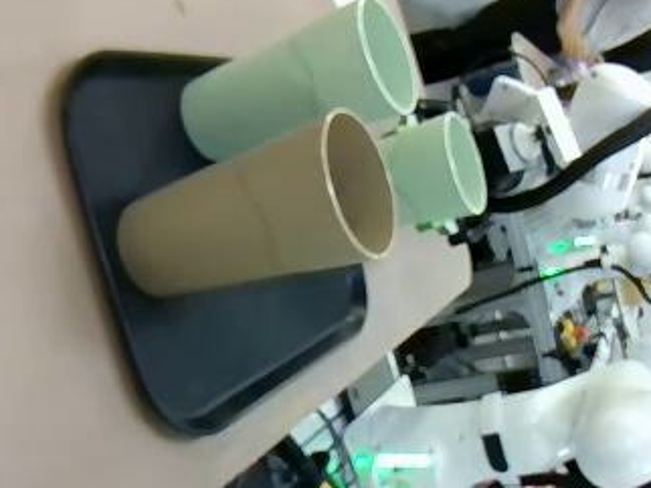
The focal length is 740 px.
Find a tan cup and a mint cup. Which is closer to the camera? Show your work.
Tan cup: pixel (302, 203), depth ≈ 37.4 cm
Mint cup: pixel (352, 63), depth ≈ 44.8 cm
Compare the depths: 37.4 < 44.8
Answer: tan cup
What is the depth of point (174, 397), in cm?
46.9
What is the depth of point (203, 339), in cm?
50.4
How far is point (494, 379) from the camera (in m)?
2.410
